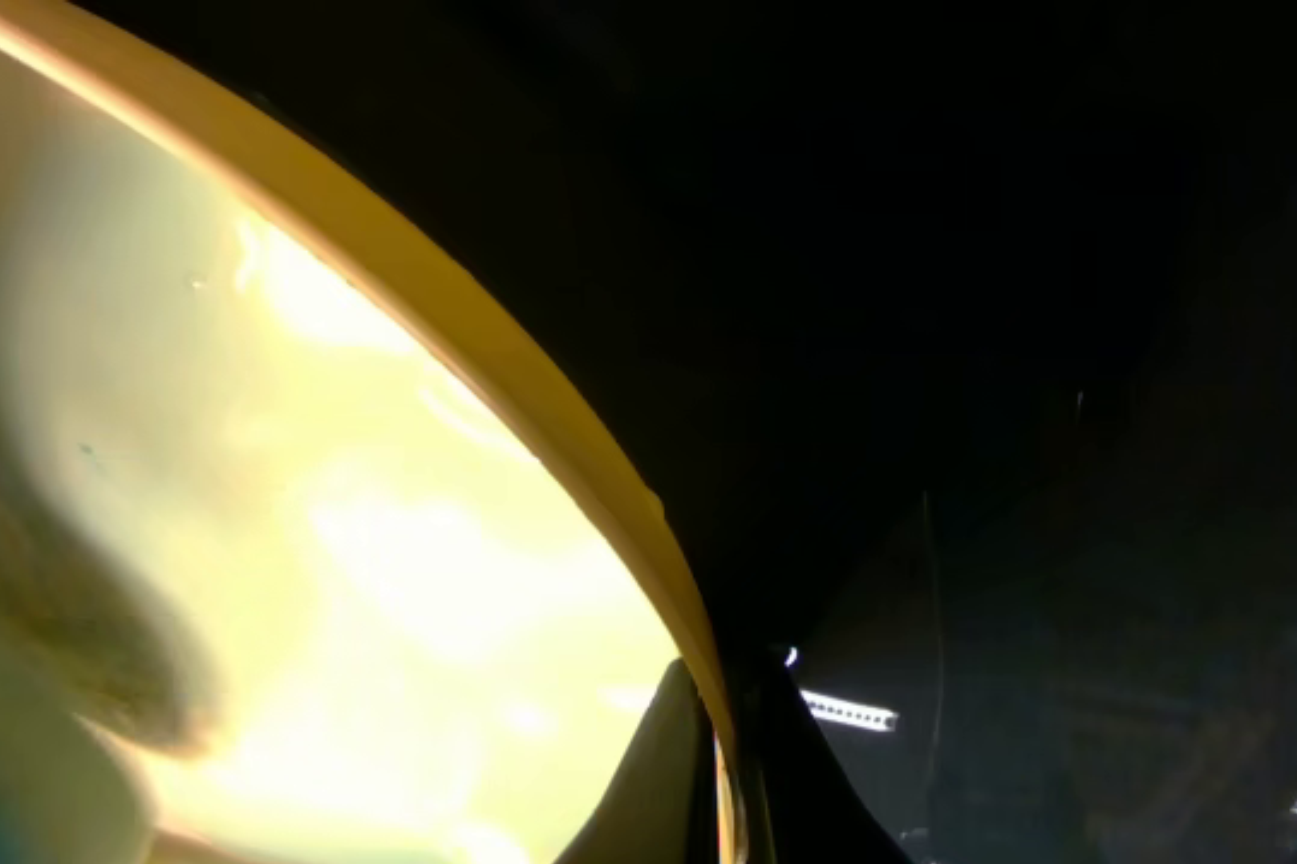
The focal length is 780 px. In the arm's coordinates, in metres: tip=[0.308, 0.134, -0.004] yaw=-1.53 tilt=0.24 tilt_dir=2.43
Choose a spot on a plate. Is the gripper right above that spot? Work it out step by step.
Plate: pixel (304, 458)
Where the gripper would land: (713, 669)
Gap right in the image ≈ -0.053 m
Gap up in the image ≈ 0.024 m
Image right, in the arm's axes = (cos(yaw), sin(yaw)) = (cos(-1.53), sin(-1.53)) = (0.041, -0.999)
Image up, in the arm's axes = (-sin(yaw), cos(yaw)) = (0.999, 0.041)
Move = gap right · image right + gap up · image up = -0.053 · (0.041, -0.999) + 0.024 · (0.999, 0.041) = (0.022, 0.054) m
Goal = tip + move = (0.308, 0.134) + (0.022, 0.054) = (0.330, 0.188) m
Distance to move = √(0.022² + 0.054²) = 0.058 m
Lined up (within 0.02 m)? 0.058 ≥ 0.02, so no
